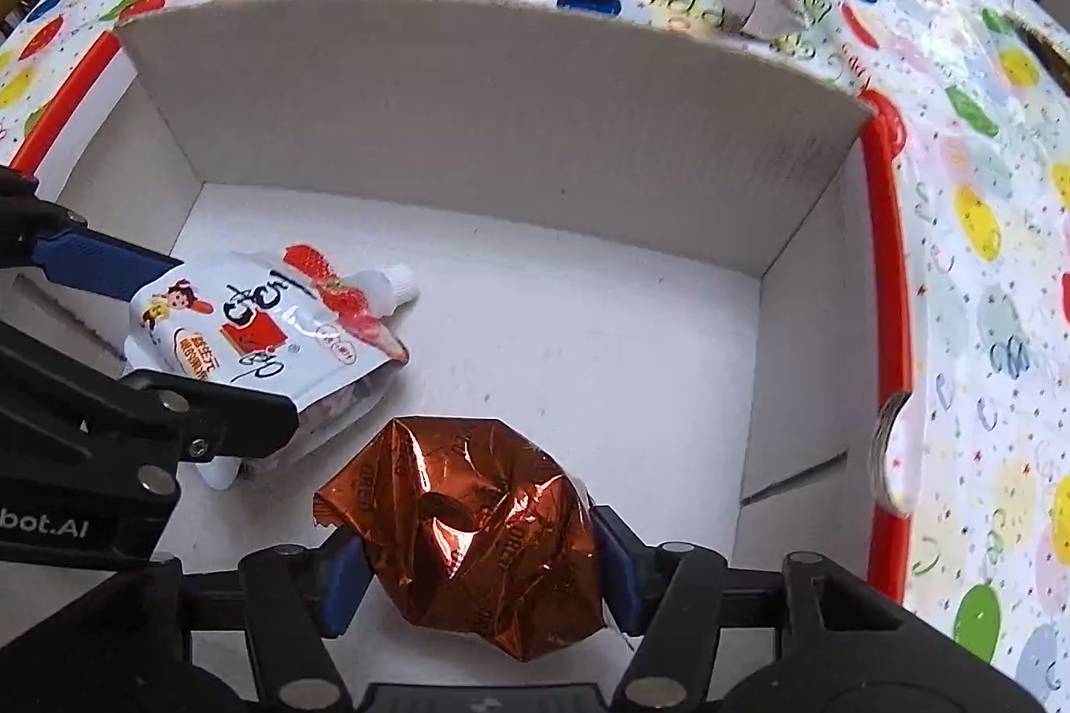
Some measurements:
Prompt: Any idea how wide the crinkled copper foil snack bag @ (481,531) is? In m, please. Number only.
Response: 0.068

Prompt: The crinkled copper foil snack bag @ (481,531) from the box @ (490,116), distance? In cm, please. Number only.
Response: 14.1

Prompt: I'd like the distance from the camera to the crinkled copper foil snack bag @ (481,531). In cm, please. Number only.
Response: 12.7

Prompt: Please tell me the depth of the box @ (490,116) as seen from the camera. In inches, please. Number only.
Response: 7.5

